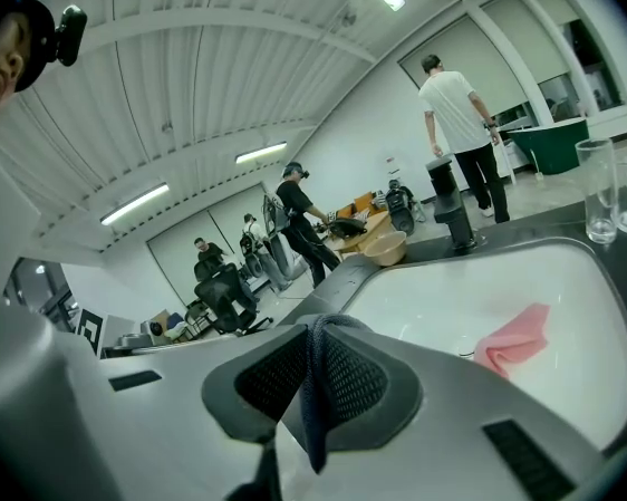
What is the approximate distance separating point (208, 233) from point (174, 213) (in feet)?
3.19

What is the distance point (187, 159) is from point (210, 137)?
0.51 m

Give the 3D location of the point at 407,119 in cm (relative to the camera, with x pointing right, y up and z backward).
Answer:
(168.0, 230.7, -228.4)

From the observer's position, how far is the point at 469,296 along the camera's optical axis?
201mm

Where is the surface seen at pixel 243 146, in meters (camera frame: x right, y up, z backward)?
(-1.422, 2.094, -2.936)

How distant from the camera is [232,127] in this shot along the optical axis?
2255 mm

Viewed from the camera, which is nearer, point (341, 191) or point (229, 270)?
point (229, 270)

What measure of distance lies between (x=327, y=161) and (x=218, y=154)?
251.5 centimetres

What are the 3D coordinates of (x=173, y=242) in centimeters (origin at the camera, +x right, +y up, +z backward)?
(-341.4, 15.9, -342.9)

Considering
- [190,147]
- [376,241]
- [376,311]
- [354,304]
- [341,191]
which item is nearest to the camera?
[376,311]

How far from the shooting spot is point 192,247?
368.1cm

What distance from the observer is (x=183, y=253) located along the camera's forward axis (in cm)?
354.9

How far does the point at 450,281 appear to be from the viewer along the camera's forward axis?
252mm

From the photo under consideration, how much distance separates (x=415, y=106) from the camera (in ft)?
6.79

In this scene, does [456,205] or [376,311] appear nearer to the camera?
[456,205]

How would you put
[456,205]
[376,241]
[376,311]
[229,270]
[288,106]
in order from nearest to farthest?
[456,205] → [376,311] → [376,241] → [229,270] → [288,106]

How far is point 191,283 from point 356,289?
4.50 m

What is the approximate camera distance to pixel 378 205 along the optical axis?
3134mm

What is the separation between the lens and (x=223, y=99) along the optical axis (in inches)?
62.75

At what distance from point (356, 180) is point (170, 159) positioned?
11.839 ft

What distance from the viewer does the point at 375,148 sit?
9.762ft

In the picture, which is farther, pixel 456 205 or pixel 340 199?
pixel 340 199

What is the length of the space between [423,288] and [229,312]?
74.52 inches
